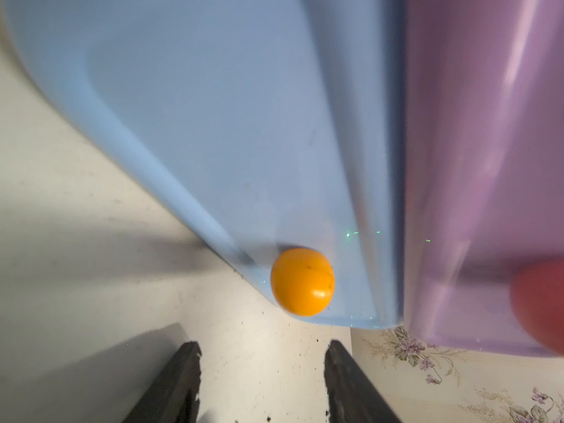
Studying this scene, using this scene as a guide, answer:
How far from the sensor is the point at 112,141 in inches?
2.29

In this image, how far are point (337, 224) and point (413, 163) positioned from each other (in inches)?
1.06

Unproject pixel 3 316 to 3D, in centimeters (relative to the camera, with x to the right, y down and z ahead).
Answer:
(-5.7, 2.0, 4.8)

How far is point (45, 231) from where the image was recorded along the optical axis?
0.180ft

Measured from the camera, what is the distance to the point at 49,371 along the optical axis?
5.5 centimetres

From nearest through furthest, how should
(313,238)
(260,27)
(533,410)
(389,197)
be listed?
(260,27), (389,197), (313,238), (533,410)

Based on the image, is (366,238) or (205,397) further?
(205,397)

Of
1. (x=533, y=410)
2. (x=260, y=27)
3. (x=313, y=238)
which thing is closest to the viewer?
(x=260, y=27)

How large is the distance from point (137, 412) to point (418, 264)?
88 mm

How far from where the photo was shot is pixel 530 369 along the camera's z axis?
1.582 feet

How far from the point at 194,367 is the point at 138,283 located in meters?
0.034

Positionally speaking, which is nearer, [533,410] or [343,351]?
[343,351]

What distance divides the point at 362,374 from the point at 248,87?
7.9cm

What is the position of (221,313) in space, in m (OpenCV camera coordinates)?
(-0.029, 0.045, 0.119)

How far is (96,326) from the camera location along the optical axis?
0.065 metres

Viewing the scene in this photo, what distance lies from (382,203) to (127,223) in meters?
0.072

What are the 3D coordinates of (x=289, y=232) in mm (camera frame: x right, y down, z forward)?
(2, 6, 84)

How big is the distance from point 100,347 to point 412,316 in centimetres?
11.5

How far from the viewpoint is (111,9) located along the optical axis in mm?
39

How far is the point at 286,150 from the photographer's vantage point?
56 millimetres

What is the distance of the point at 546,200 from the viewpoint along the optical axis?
56mm

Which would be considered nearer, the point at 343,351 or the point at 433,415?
the point at 343,351

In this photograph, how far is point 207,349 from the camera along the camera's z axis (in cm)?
10.7
